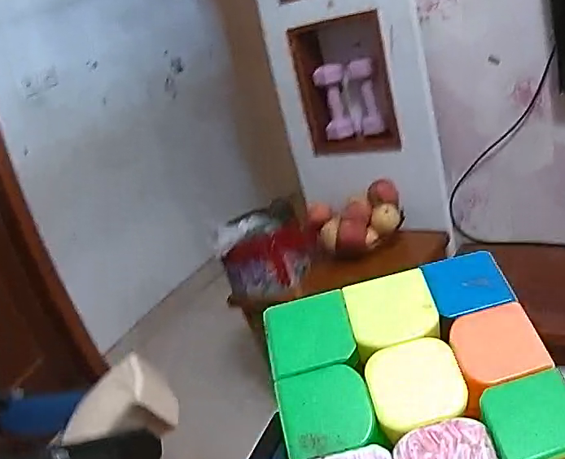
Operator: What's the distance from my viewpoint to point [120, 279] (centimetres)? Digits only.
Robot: 222.7
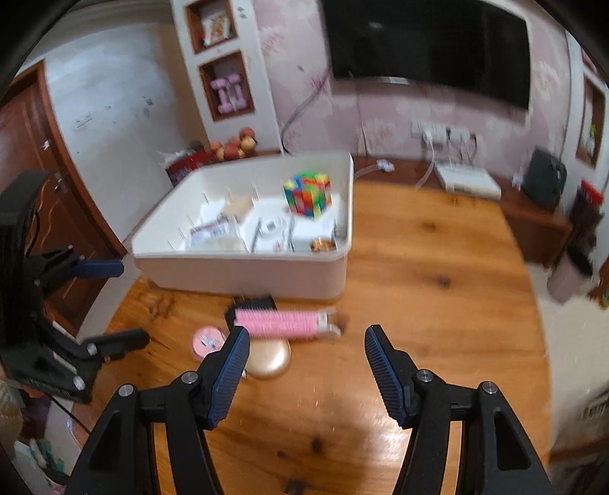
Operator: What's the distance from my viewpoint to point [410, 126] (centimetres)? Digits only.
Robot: 98.8
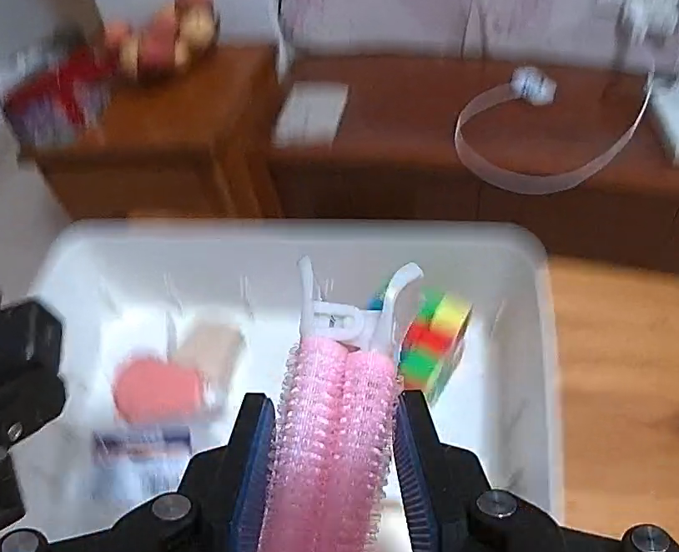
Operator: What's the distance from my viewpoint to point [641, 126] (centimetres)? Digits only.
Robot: 89.1
